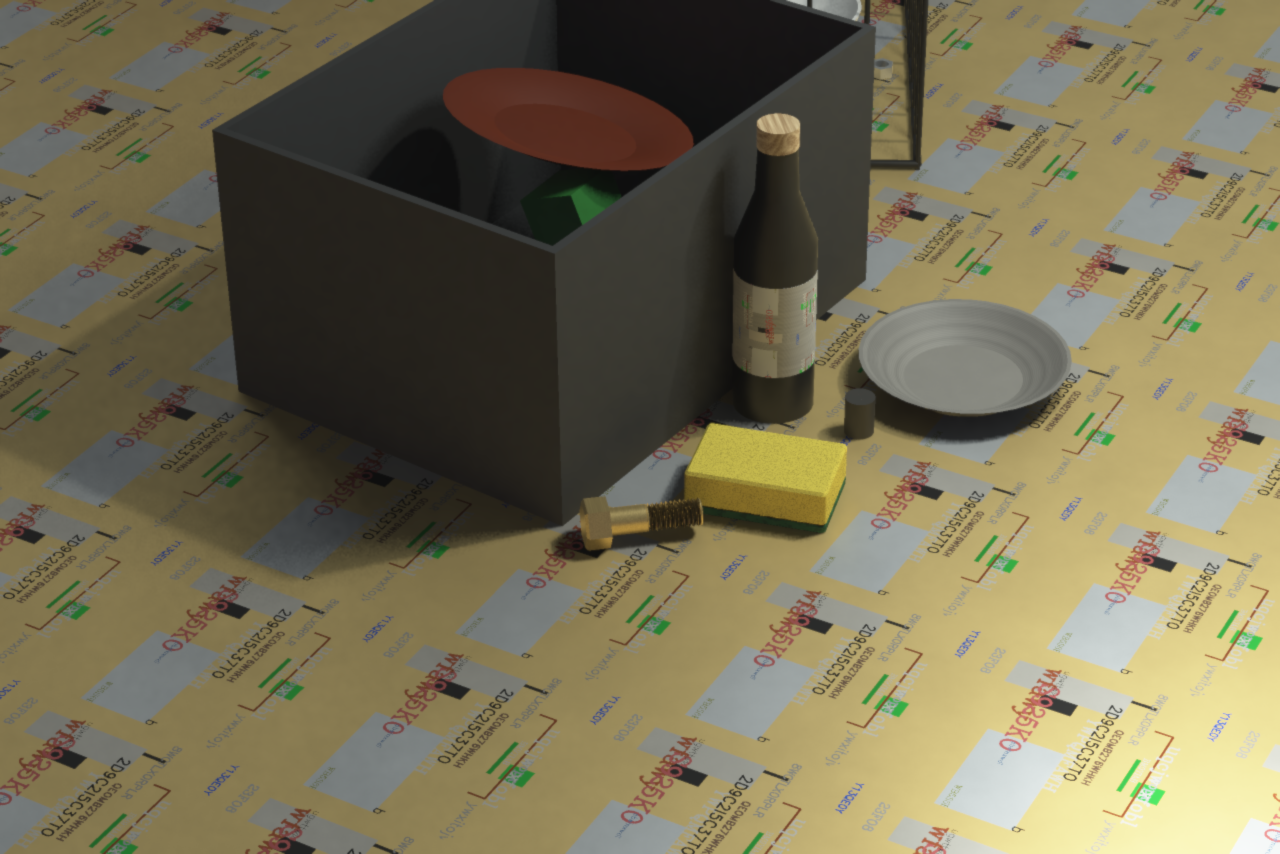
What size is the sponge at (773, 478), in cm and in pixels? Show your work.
Actual size ≈ 10.8 cm
Edge pixels: (688, 465), (842, 490)
Size in the image = √((842 - 688)² + (490 - 465)²) = 156 px
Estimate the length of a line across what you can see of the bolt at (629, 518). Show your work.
Actual size ≈ 8.6 cm
Edge pixels: (581, 524), (702, 511)
Size in the image = √((702 - 581)² + (524 - 511)²) = 122 px
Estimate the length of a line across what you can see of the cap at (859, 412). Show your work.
Actual size ≈ 3.6 cm
Edge pixels: (858, 438), (860, 388)
Size in the image = √((860 - 858)² + (438 - 388)²) = 50 px
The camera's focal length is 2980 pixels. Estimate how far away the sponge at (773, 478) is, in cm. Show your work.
Depth = focal length × actual size / size in the image = 2980 × 10.8 / 156 = 206.3 cm
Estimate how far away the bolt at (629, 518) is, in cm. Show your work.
Depth = focal length × actual size / size in the image = 2980 × 8.6 / 122 = 210.1 cm
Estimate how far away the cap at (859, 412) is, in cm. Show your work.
Depth = focal length × actual size / size in the image = 2980 × 3.6 / 50 = 214.6 cm
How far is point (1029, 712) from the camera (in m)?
1.90
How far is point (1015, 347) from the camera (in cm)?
223.7
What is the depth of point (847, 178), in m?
2.25
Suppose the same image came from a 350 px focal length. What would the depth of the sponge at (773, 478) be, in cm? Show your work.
Depth = focal length × actual size / size in the image = 350 × 10.8 / 156 = 24.2 cm
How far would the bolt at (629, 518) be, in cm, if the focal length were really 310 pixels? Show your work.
Depth = focal length × actual size / size in the image = 310 × 8.6 / 122 = 21.9 cm
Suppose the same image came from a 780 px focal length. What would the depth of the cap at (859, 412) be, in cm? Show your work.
Depth = focal length × actual size / size in the image = 780 × 3.6 / 50 = 56.2 cm
